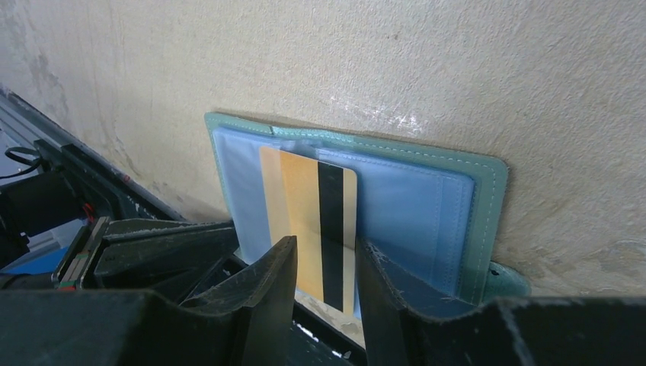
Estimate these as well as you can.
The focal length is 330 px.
How much further from the camera does pixel column 293, row 343 appear to be than pixel column 457, row 149?
12.3 cm
Need depth of pixel column 49, row 23 from the camera.
28.0 cm
Depth of pixel column 506, row 136 from the viewer?
10.5 cm
Range to pixel column 228, row 293?
7.9 cm
Looking at this photo, is pixel column 124, row 17 or pixel column 545, row 33 farther from where the picture was taken?
pixel column 124, row 17
How far off is pixel column 293, row 343 from pixel column 545, row 33?
23.2 cm
